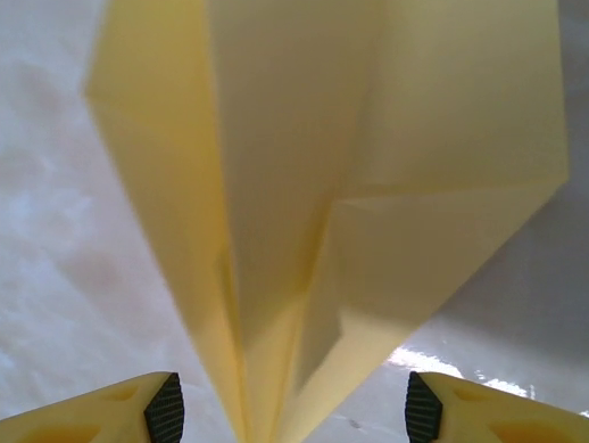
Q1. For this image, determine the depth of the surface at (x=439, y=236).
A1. approx. 11.7 centimetres

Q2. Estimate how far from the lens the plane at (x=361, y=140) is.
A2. approx. 12.2 centimetres

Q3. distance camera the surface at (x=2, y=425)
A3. approx. 6.8 centimetres

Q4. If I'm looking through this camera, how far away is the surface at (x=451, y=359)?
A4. approx. 12.3 centimetres

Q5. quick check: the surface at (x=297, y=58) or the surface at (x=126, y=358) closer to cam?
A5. the surface at (x=297, y=58)

